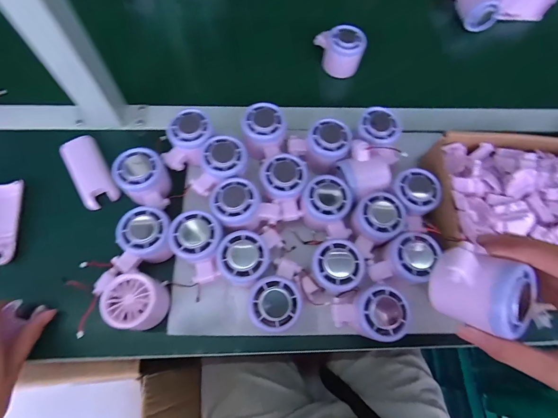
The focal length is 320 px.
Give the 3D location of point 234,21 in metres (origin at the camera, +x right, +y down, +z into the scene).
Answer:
(-0.112, -0.468, 0.809)

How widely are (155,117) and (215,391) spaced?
43.2 centimetres

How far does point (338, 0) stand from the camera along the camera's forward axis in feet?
2.482

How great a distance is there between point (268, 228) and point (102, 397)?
347 mm

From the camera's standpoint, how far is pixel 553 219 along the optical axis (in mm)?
353

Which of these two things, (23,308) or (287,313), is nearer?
(287,313)

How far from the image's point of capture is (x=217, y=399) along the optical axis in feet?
1.615

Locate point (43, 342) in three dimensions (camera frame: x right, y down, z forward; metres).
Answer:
(-0.262, 0.149, 0.361)

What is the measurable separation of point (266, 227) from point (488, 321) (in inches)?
9.03

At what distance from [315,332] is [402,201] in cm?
18.1

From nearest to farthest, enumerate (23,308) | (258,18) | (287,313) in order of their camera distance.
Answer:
(287,313), (23,308), (258,18)

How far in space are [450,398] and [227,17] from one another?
3.435 feet

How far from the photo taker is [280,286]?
0.330 m

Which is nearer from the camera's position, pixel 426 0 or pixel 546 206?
pixel 546 206

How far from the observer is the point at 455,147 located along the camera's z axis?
15.72 inches

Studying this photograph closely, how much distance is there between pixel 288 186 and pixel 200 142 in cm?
12.1

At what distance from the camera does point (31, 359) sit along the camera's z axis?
34.7cm

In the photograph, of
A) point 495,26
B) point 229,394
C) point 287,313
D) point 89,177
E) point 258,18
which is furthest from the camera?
point 258,18

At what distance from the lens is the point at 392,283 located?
1.220ft

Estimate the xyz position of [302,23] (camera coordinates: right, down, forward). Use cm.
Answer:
(6.0, -46.8, 81.6)

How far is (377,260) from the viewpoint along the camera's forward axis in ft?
1.262

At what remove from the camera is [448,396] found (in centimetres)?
74.2

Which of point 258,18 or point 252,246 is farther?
point 258,18
